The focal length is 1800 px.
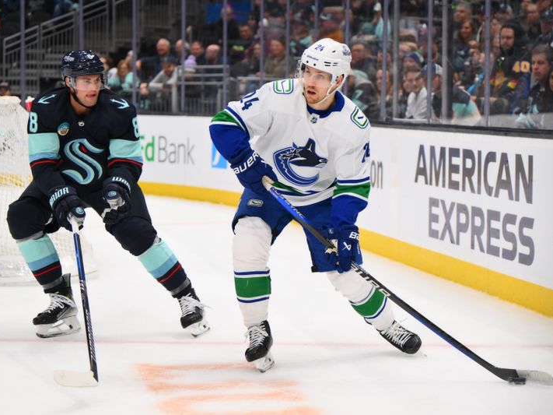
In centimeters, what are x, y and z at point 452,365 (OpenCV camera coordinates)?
(60, 54, 614)

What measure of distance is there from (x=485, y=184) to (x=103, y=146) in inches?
91.1

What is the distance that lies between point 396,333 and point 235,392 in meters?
1.03

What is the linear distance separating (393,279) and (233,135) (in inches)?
141

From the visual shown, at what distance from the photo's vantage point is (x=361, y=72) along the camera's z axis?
1261 centimetres

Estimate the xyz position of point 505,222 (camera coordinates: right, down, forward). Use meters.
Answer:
(1.03, 0.07, 8.06)

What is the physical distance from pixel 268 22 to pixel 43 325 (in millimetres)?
8951

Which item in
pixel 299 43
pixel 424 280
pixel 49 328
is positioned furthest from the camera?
pixel 299 43

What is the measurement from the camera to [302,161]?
6.08 meters

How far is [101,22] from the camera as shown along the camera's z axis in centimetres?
1804

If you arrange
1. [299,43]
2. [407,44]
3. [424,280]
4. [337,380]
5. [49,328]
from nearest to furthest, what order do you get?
[337,380]
[49,328]
[424,280]
[407,44]
[299,43]

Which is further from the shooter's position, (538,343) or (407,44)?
(407,44)

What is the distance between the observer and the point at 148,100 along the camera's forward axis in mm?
17075

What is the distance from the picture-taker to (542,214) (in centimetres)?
754

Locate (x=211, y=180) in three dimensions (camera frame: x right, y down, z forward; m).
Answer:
(-0.56, -0.24, 15.70)

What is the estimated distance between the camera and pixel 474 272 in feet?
28.4

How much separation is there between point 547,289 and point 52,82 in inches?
487

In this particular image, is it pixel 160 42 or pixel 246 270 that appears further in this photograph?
pixel 160 42

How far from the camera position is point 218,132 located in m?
5.96

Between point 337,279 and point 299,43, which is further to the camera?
point 299,43

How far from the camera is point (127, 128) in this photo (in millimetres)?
6753

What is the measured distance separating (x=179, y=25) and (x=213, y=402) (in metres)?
12.2

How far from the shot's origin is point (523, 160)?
310 inches
